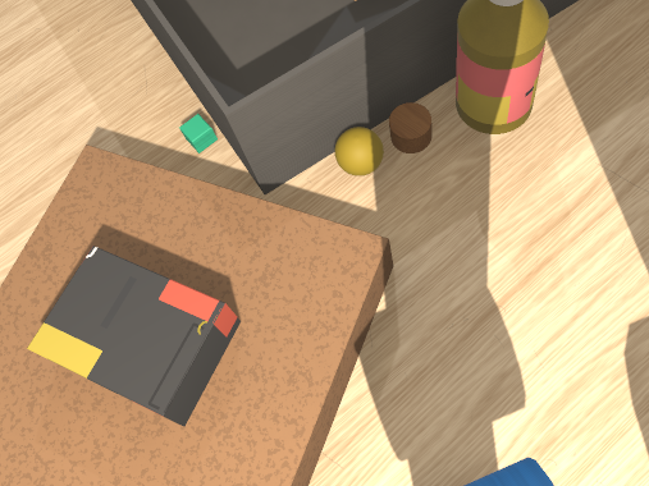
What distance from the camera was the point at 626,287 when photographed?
53.0 centimetres

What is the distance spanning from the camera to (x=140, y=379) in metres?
0.457

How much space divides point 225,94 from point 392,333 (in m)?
0.266

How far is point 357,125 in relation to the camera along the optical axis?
60.1cm

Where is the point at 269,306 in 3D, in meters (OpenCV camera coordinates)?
(-0.038, 0.044, 0.508)

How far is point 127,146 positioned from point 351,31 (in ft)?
0.739

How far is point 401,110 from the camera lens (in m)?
0.591

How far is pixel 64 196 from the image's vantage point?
1.865 ft

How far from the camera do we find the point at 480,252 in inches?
21.97

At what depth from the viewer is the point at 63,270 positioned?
543mm

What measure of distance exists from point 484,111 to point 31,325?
375 mm

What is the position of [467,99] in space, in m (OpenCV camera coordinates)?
(0.114, -0.115, 0.571)

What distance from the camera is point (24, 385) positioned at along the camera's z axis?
51.2cm

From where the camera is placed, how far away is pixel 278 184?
605mm

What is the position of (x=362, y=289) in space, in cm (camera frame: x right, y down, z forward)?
(2.7, 3.2, 50.2)
